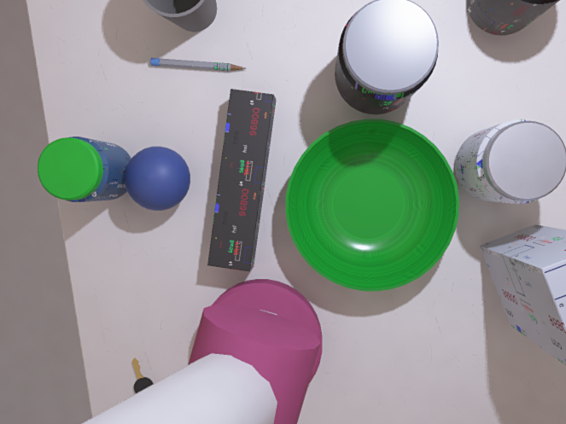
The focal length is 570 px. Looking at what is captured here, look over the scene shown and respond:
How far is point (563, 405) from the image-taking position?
607mm

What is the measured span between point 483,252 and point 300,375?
26.8 centimetres

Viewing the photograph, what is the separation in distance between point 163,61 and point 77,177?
167 mm

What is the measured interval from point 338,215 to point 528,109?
22.9 centimetres

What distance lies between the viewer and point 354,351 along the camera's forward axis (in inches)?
24.34

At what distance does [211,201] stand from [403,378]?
0.934 ft

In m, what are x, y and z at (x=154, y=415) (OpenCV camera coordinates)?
(-0.067, 0.107, 0.298)

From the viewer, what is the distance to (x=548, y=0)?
0.485 m

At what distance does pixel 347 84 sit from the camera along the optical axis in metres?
0.516

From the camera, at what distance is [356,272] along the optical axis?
0.588 m

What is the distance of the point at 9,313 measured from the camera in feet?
5.027

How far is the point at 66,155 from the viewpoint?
0.522 meters

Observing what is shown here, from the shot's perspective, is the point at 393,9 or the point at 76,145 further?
the point at 76,145

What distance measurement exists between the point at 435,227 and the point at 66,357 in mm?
1258

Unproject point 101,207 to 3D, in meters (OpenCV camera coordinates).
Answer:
(-0.200, -0.005, 0.628)

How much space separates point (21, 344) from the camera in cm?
153.4

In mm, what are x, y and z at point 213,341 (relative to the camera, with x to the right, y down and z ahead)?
(-52, 98, 429)

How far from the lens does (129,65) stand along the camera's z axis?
619mm

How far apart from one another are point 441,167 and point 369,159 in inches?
3.05
